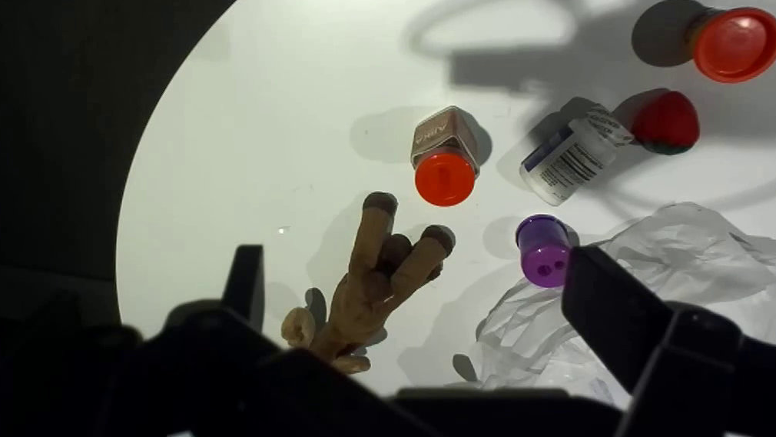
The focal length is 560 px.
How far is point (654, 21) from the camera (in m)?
0.442
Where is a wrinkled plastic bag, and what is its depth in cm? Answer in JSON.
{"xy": [719, 269], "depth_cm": 45.2}
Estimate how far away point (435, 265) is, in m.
0.531
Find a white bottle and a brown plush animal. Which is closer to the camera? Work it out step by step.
White bottle: at (569, 159), depth ≈ 45.6 cm
Brown plush animal: at (391, 267), depth ≈ 54.5 cm
Depths: 45.6 < 54.5
Closer to the camera: white bottle
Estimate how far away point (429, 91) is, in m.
0.503
